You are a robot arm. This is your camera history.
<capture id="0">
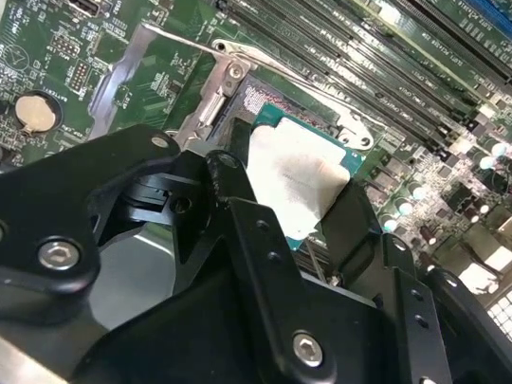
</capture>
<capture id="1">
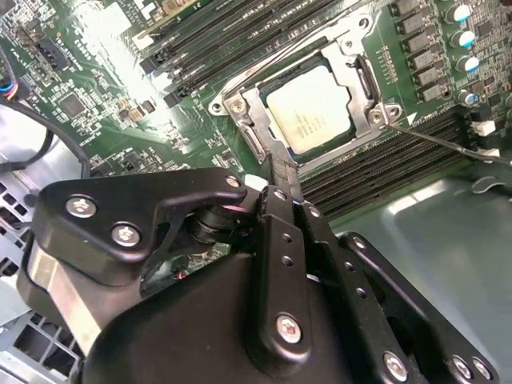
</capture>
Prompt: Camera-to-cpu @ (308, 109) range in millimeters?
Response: Roughly 188 millimeters

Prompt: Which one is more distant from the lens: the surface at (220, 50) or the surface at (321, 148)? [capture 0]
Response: The surface at (220, 50)

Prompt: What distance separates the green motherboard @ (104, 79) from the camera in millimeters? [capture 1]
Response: Roughly 184 millimeters

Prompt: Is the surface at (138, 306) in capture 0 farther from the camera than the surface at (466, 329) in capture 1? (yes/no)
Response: Yes

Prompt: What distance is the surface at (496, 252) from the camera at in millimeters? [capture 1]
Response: Roughly 167 millimeters

